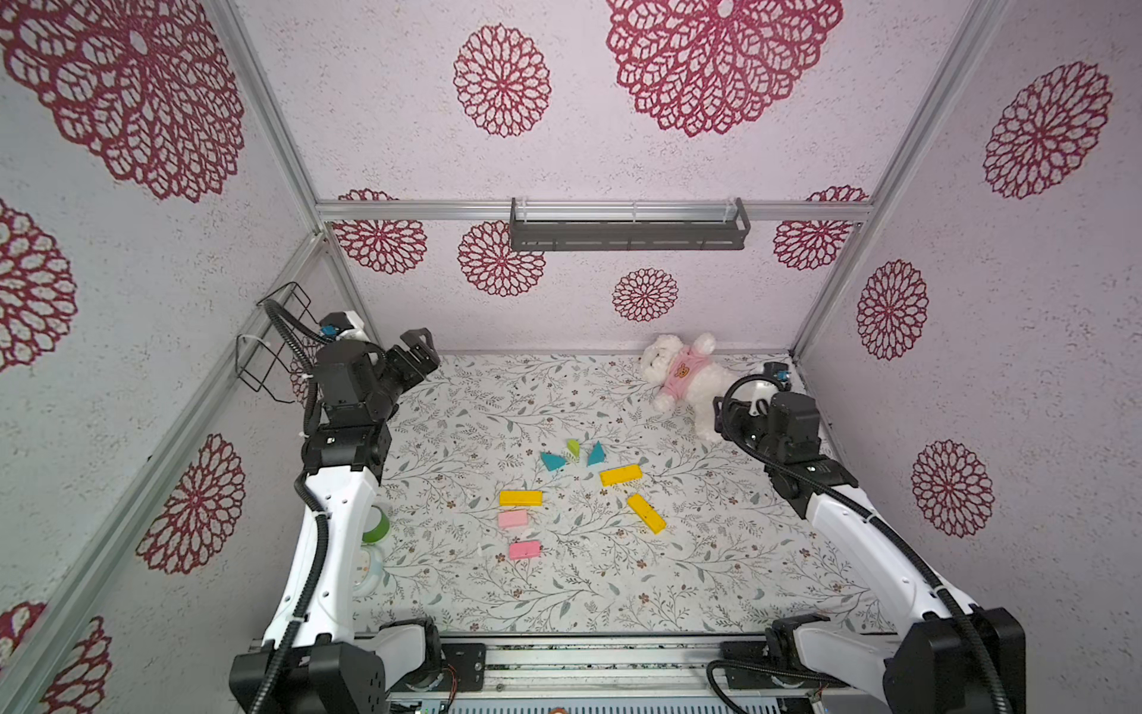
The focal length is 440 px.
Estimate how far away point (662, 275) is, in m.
1.101
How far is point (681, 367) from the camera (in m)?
1.093
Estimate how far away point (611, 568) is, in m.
0.868
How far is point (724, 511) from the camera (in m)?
0.944
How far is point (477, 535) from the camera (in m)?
0.911
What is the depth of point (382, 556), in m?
0.864
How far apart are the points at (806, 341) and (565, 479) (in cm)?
78.1
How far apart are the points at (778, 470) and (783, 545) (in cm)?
39.2
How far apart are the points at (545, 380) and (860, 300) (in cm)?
78.0
